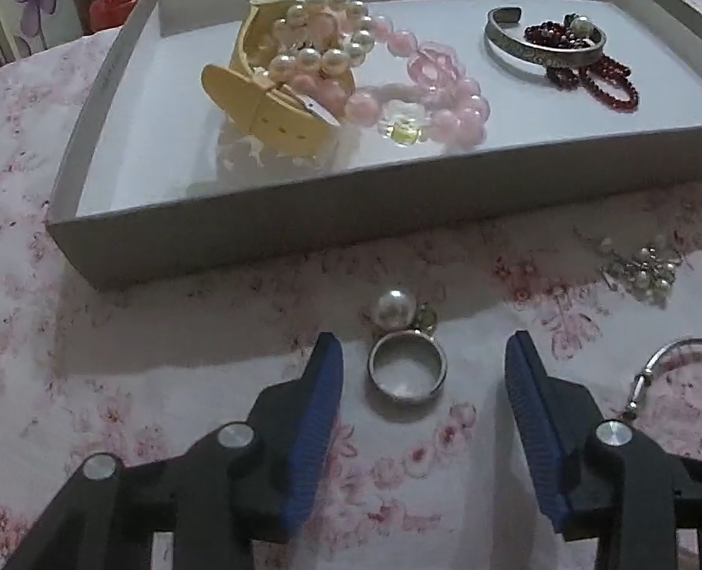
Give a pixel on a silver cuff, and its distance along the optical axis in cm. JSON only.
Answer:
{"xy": [534, 51], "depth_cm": 19.3}

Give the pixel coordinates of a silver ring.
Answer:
(407, 377)

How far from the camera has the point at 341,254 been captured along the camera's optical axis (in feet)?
0.49

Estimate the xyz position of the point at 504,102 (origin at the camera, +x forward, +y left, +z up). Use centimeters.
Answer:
(18.8, -6.6, 8.0)

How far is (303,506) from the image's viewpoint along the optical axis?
0.08 m

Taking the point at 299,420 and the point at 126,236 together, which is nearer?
the point at 299,420

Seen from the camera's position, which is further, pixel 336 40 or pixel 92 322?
pixel 336 40

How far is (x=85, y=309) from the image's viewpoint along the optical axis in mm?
145

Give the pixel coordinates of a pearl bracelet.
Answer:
(319, 36)

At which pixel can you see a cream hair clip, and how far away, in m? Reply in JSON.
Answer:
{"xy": [265, 105], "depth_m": 0.150}

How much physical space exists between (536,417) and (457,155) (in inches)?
2.85

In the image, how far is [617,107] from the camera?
185 millimetres

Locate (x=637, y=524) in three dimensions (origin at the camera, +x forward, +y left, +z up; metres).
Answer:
(0.054, -0.040, -0.037)

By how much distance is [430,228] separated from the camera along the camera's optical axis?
0.15 m

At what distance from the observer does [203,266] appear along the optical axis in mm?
147

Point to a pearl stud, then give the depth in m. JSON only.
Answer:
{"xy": [394, 307], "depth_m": 0.131}

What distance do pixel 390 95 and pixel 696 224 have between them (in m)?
0.14

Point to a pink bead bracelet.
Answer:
(428, 99)

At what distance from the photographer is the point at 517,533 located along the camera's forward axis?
0.10 m

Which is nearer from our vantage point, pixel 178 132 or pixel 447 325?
pixel 447 325

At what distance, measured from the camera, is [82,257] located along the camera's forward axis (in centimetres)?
13.2

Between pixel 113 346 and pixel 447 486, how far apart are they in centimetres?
10.7

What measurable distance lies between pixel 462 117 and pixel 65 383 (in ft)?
0.56
